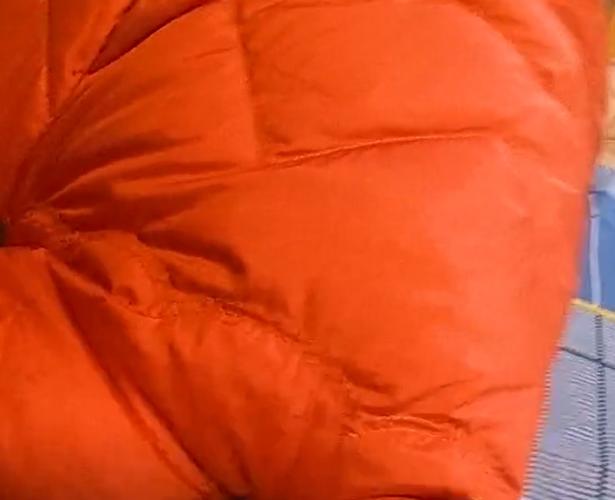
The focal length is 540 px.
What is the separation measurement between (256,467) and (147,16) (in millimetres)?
123

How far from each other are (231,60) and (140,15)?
36mm

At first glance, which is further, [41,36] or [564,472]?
[564,472]

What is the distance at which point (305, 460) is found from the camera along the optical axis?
102 mm

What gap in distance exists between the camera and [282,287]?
0.358 feet

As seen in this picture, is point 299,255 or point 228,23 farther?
point 228,23

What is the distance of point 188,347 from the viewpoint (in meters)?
0.104

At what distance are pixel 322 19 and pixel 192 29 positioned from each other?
0.111 ft

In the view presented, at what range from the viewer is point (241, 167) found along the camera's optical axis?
121mm

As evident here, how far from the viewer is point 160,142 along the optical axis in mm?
123

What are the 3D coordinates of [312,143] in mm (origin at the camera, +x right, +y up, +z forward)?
(1, 25, 122)

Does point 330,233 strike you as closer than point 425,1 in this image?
Yes

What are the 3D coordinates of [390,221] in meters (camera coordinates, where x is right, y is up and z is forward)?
(0.018, 0.006, 0.116)

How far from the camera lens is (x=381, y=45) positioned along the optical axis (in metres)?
0.132

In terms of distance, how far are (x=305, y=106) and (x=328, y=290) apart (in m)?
0.045

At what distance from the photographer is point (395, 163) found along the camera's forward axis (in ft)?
0.399

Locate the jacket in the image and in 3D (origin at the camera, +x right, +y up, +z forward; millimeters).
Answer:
(252, 236), at (-11, 3, 113)

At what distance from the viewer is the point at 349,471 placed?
10.2cm
